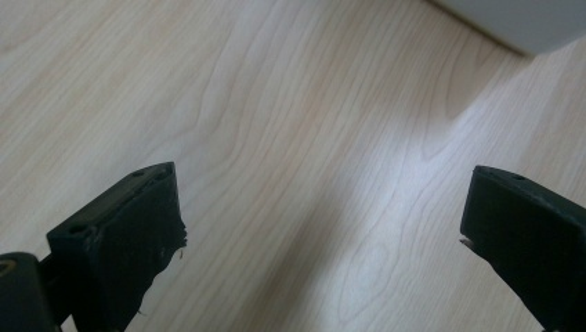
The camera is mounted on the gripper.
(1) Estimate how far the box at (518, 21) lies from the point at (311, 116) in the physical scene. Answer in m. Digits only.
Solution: 0.124
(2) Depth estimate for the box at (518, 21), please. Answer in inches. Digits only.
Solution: 6.4
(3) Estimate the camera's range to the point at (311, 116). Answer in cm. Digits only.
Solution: 16.6
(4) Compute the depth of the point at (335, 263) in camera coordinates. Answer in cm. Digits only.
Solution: 15.4
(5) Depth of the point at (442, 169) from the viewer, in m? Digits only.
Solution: 0.165
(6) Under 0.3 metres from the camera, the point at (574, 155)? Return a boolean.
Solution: true
